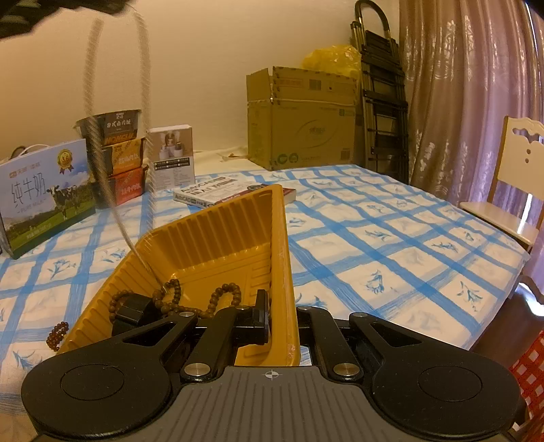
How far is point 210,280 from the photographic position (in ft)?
0.978

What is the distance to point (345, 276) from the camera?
1.140 ft

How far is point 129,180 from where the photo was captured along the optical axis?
62.5 centimetres

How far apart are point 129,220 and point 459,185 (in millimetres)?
1703

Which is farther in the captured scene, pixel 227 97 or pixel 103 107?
pixel 227 97

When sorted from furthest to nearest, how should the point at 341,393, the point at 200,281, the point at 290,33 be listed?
1. the point at 290,33
2. the point at 200,281
3. the point at 341,393

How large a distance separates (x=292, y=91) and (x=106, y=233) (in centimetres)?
76.8

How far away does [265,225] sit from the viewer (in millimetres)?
322

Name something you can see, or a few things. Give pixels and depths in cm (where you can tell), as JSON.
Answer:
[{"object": "chain", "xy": [102, 170]}, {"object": "white box", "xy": [172, 156], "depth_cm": 68.0}, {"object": "blue-checked cloth", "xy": [391, 245], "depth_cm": 43.1}, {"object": "small black box", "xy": [131, 313], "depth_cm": 18.9}, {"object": "milk carton", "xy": [44, 194]}, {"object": "folded ladder", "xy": [381, 102], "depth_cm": 143.6}]

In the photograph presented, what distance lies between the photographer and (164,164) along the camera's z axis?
2.221ft

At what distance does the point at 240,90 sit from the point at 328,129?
0.594 metres

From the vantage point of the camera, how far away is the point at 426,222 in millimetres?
531

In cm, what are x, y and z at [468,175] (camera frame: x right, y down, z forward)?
(120.7, -36.3, 119.1)

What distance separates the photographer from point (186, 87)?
1.097 m

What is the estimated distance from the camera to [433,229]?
49.8 centimetres

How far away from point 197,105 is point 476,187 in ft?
5.498

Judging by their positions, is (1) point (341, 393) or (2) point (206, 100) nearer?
(1) point (341, 393)

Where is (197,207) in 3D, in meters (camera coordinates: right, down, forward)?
(-0.172, -0.063, 0.572)
